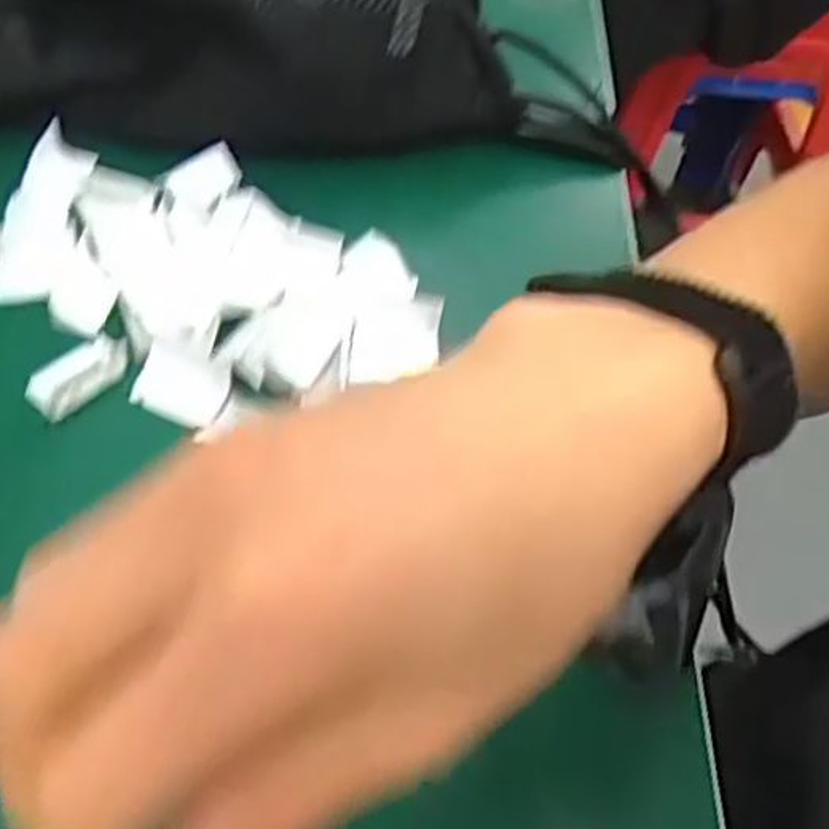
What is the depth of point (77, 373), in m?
0.354
